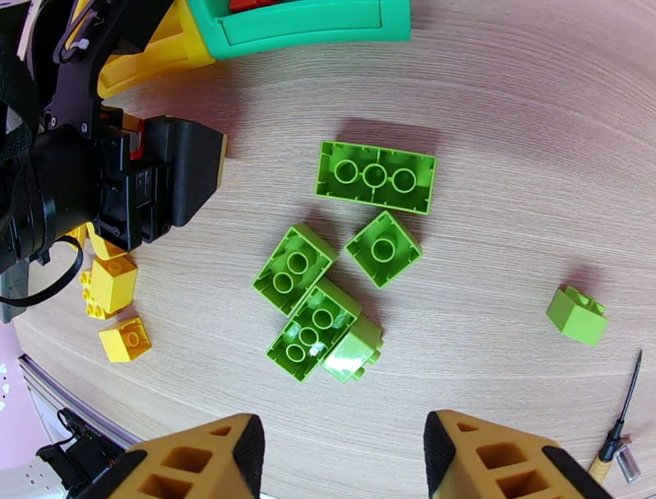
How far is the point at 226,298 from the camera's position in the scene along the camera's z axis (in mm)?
245

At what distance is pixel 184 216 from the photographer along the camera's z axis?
176 mm

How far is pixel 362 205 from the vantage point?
8.16 inches

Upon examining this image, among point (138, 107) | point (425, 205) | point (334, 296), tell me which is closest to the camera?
point (425, 205)

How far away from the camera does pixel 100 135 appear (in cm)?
12.5

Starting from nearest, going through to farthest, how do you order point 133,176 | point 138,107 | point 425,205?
point 133,176, point 425,205, point 138,107

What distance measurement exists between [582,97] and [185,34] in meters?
0.252

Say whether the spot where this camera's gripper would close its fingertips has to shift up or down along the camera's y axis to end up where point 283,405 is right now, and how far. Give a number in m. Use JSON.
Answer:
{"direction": "down", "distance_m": 0.068}

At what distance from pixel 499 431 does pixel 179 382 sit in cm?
29.0

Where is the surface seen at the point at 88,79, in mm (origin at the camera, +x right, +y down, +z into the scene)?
(-121, -87, 112)

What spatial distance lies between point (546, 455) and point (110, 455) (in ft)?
1.830

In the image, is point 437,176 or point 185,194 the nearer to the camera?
point 185,194

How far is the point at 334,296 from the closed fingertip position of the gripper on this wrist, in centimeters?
11.7

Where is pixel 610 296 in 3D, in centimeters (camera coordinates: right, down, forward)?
(18.7, 2.6, 17.8)

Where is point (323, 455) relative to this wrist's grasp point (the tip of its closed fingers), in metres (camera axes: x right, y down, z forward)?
(-0.015, 0.119, 0.168)

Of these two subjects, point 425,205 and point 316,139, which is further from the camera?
point 316,139

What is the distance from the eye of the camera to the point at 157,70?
0.185 meters

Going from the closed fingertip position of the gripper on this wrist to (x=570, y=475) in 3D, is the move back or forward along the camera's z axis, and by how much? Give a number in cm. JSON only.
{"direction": "back", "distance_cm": 4.3}

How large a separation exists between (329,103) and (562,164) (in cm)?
15.1

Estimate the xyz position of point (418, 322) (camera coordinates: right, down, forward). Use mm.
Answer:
(51, 40, 215)

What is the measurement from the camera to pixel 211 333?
0.256 m

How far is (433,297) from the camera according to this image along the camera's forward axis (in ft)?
0.685

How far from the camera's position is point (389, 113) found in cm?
19.2

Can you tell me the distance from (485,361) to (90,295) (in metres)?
0.339

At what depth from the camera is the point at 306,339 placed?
21.3cm

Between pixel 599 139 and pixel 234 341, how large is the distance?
29.9 cm

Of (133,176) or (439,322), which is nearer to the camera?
(133,176)
